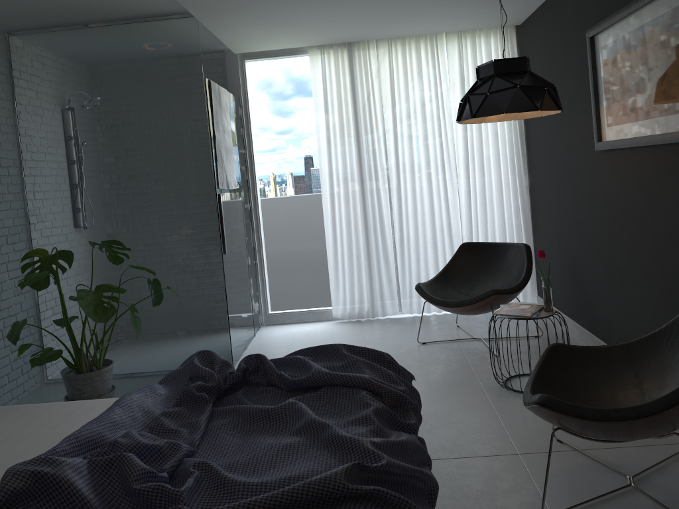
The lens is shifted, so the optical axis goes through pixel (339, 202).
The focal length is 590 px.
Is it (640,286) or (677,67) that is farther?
(640,286)

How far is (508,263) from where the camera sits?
14.8 ft

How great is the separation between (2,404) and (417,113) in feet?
12.6

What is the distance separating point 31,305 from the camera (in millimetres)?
4218

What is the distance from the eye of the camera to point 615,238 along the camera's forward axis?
3.47 meters

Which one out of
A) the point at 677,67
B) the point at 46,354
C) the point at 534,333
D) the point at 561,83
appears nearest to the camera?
the point at 677,67

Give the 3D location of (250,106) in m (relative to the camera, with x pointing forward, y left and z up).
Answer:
(5.40, 0.82, 0.88)

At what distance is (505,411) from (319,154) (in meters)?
2.86

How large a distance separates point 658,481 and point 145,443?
1.97m

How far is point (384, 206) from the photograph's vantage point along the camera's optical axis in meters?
5.28

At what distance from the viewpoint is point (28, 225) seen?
4253 mm

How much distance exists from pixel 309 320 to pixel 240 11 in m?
2.83

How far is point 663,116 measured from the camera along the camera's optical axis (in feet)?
9.12

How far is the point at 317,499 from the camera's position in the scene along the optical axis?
143 centimetres

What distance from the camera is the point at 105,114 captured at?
4191 mm

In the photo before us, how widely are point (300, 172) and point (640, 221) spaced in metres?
3.04

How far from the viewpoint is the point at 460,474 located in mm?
2514

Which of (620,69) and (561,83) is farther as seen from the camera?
(561,83)

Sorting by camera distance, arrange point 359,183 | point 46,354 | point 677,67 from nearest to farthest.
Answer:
point 677,67
point 46,354
point 359,183

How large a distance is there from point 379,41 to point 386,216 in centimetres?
156

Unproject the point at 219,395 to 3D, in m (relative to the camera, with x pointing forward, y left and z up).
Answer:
(2.25, 0.46, -0.74)

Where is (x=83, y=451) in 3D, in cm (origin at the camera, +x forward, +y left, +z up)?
(168, 73, -71)

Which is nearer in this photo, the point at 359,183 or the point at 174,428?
the point at 174,428
